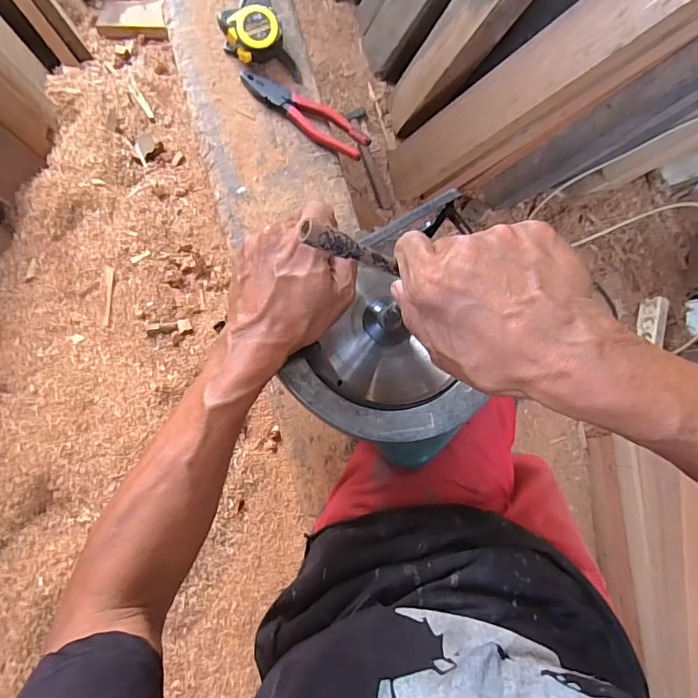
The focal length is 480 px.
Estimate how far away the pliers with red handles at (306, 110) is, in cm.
64.7
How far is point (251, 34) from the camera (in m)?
0.617
